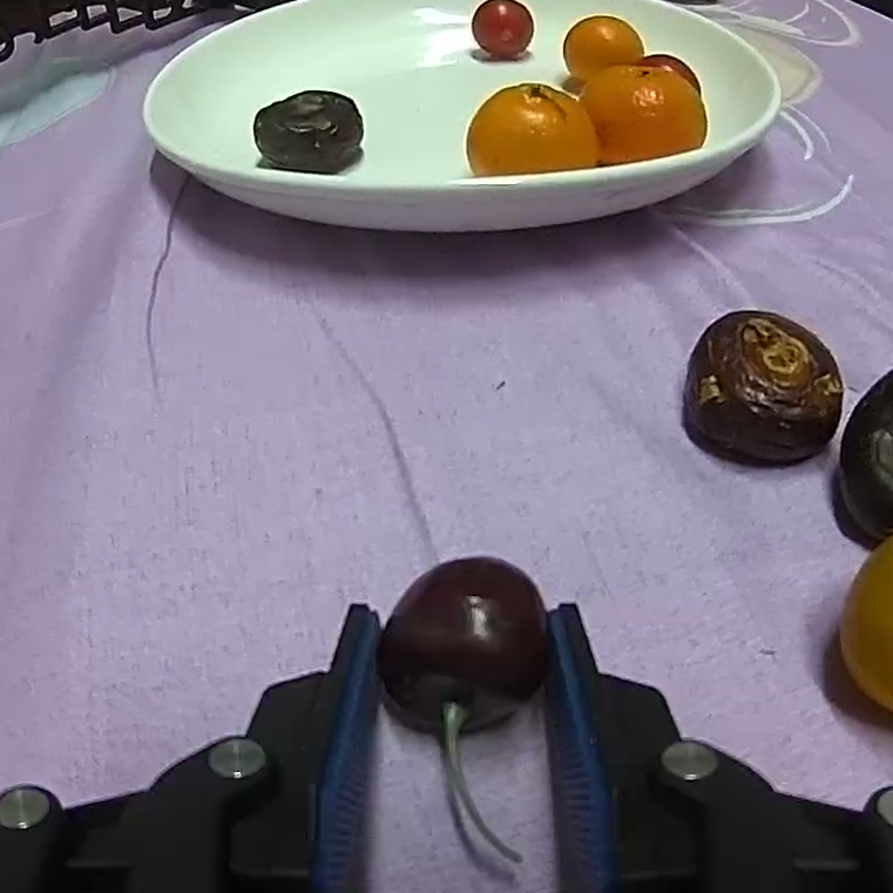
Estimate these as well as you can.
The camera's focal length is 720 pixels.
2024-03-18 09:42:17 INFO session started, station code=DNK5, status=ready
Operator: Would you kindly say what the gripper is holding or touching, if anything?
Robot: The gripper has a dark red cherry with a green stem between its jaws.
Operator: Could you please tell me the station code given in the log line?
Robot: The station code is DNK5.
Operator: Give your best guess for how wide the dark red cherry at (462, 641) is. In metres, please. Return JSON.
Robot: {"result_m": 0.026}
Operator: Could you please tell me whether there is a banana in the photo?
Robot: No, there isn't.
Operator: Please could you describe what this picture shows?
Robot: A gripper with blue-lined jaws is around a dark cherry on a light purple cloth, with a white dish of orange and red fruits and a dark, wrinkled item behind it, and more round items to the right.
